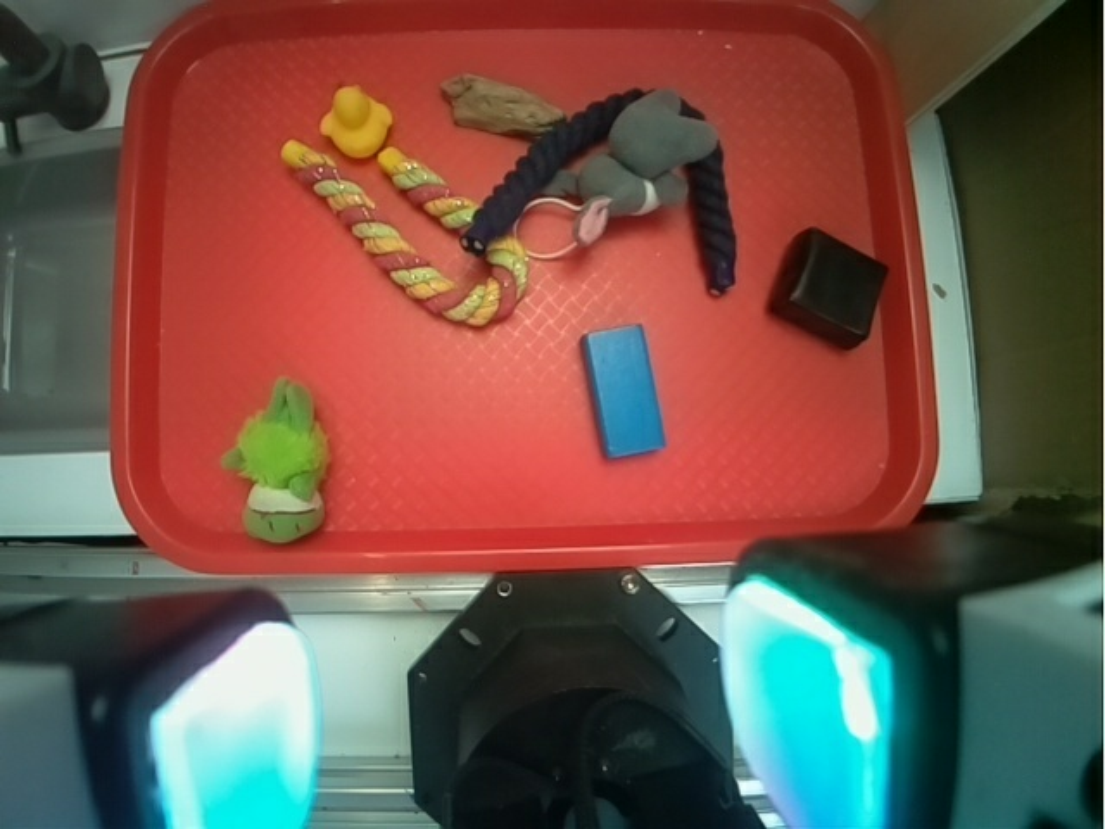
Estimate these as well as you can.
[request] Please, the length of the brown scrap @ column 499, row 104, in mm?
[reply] ~61mm
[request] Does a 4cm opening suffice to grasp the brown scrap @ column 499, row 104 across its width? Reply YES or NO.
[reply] YES
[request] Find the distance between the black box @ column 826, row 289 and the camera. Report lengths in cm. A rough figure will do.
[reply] ~28cm
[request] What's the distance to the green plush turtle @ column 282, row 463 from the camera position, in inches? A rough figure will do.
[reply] ~10in
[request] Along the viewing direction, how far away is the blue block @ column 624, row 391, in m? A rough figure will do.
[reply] ~0.28m
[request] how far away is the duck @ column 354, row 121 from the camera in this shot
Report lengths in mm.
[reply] ~277mm
